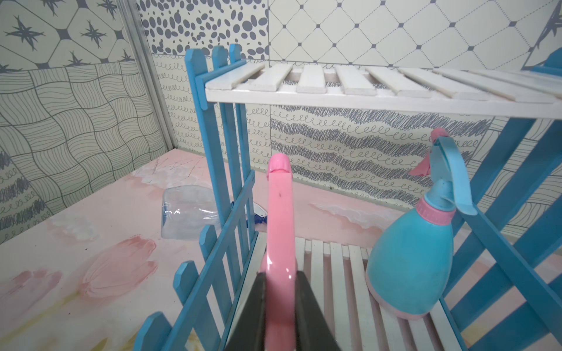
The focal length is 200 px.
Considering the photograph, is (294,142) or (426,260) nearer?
(426,260)

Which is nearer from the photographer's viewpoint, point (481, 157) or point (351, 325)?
point (351, 325)

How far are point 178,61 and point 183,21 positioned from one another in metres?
0.095

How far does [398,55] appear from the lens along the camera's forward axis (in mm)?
336

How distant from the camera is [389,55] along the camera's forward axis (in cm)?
34.1

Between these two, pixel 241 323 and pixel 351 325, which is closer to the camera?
pixel 241 323

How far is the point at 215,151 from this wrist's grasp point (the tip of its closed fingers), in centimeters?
11.6

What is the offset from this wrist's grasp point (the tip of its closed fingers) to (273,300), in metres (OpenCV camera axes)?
(-0.003, 0.000, -0.013)

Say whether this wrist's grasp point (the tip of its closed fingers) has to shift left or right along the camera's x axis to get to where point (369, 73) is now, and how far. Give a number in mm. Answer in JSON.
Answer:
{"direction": "right", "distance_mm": 80}

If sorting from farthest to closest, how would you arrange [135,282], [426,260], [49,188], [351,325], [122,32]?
1. [122,32]
2. [49,188]
3. [135,282]
4. [351,325]
5. [426,260]

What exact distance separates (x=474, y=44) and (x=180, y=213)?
1.703 feet

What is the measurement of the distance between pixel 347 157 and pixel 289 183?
1.260 feet

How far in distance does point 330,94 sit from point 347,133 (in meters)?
0.332

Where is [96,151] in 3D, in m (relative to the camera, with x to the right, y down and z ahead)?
(-0.482, -0.048, 0.520)

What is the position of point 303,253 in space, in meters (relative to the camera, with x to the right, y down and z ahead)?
(0.041, 0.127, 0.327)

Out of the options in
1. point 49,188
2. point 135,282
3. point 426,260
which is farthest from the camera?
point 49,188

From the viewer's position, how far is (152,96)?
1.994ft

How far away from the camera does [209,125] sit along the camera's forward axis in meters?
0.158

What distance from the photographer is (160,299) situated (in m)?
0.289

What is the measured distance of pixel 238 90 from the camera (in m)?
0.134

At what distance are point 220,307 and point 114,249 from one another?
0.866 feet

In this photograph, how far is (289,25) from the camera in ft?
1.258

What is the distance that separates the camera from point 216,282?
203 mm

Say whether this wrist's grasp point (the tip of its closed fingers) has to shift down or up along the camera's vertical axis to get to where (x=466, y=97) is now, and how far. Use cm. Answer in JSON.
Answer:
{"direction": "up", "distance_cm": 9.1}

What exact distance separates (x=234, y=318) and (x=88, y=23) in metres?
0.659

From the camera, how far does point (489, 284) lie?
208mm

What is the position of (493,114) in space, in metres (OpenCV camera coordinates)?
(0.125, -0.031, 0.114)
